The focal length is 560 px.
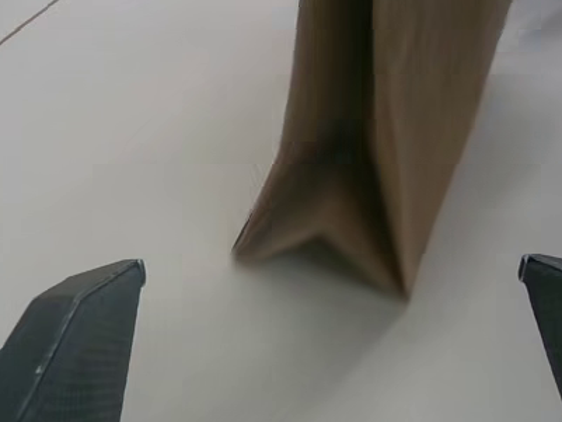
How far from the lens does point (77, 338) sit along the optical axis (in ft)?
0.227

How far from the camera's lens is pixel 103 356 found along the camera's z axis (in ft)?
0.251

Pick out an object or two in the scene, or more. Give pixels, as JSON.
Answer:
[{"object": "bench", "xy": [74, 175]}, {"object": "paper bag", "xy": [419, 79]}]

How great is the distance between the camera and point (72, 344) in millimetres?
67

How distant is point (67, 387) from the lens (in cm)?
6.5

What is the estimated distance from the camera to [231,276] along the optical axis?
217mm

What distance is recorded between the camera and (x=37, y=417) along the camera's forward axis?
2.28 inches

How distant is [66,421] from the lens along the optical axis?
64mm

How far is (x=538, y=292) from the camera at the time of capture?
0.097 meters
